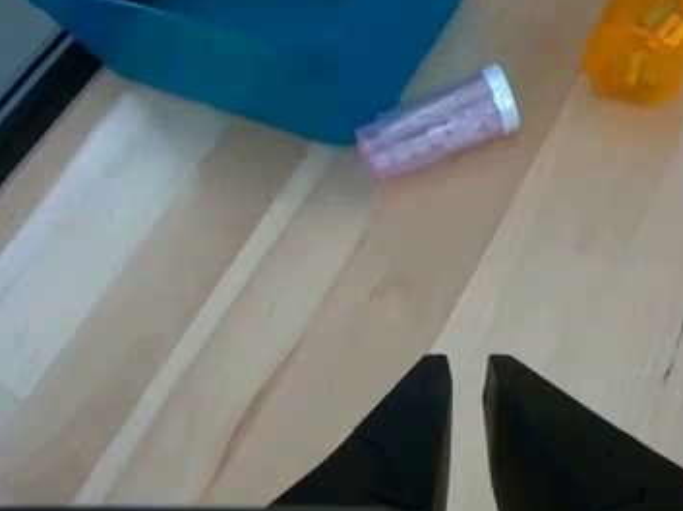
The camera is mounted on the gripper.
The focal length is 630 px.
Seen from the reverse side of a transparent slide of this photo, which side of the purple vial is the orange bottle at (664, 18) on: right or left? left
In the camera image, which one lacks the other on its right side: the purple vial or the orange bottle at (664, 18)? the orange bottle
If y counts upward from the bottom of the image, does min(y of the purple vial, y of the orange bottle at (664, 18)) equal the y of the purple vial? yes
